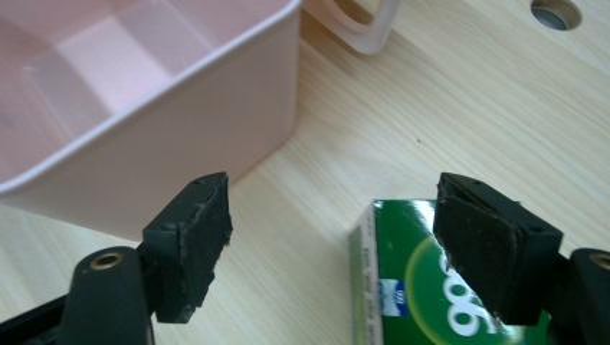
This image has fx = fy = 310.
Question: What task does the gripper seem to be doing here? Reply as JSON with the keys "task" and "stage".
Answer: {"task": "picking up the green box, perhaps to put it in the pink bin", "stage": "approaching the box, not yet holding it"}

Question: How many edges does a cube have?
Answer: Twelve

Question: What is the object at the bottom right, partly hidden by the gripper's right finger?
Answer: A small cardboard box

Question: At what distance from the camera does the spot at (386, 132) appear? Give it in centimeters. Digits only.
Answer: 25.4

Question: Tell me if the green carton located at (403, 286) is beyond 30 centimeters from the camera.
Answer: no

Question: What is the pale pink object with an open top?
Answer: A plastic bin

